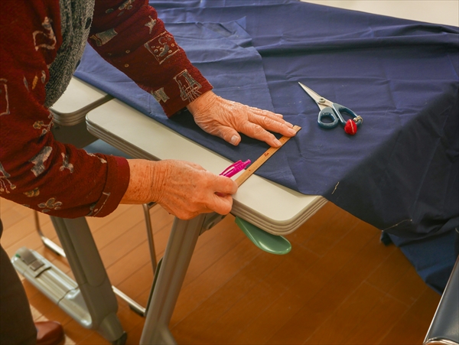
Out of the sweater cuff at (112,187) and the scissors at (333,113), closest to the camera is the sweater cuff.
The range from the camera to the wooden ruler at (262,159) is 5.8 feet.
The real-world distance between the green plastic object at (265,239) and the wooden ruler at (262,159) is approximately 0.7 feet.
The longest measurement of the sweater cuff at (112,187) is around 0.5 feet.
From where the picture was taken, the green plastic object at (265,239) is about 5.4 feet away.
